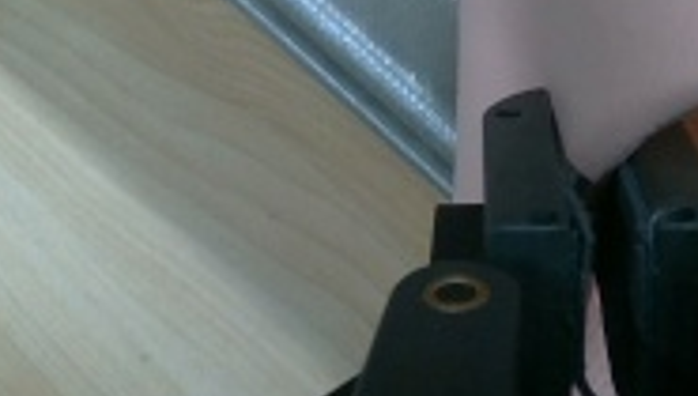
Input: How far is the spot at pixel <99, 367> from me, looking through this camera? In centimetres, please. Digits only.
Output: 35.7
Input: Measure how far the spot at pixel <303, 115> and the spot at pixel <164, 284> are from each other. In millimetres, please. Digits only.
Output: 87
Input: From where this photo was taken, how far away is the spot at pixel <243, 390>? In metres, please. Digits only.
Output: 0.353
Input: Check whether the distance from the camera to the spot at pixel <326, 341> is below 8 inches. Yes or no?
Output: No.
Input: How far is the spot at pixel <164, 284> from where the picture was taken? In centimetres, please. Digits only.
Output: 35.5
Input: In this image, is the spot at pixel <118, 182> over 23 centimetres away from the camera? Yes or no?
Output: Yes.
